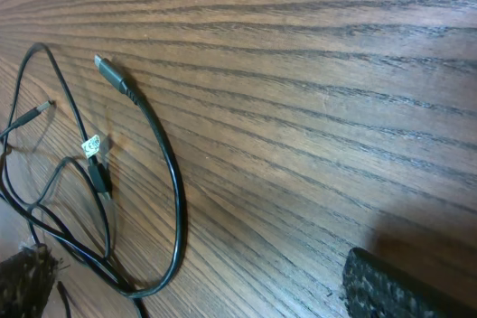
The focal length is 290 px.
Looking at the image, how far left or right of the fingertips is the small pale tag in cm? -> 8 cm to the left
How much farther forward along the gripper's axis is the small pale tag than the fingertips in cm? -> 11 cm
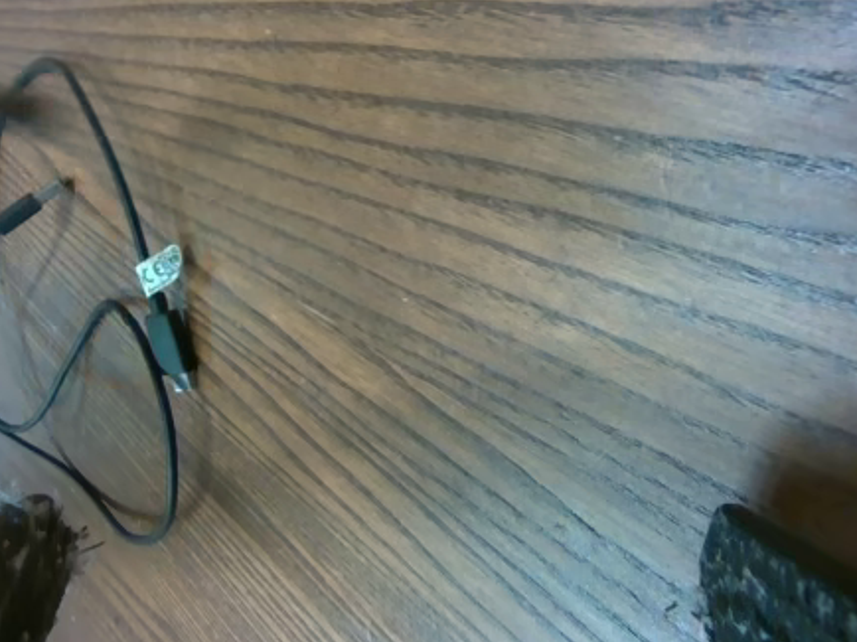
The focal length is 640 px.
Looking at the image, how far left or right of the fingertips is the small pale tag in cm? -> 7 cm to the left
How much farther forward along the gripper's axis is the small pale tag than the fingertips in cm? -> 12 cm
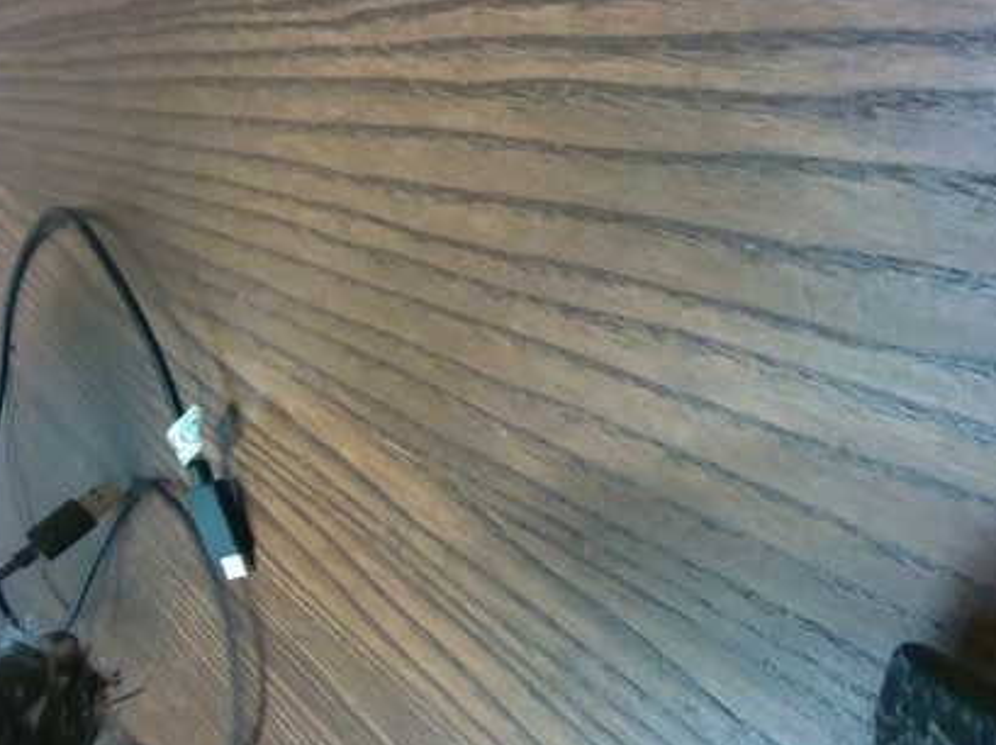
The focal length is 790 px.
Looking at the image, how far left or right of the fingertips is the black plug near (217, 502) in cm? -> 8 cm to the left
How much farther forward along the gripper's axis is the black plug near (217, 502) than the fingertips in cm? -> 11 cm
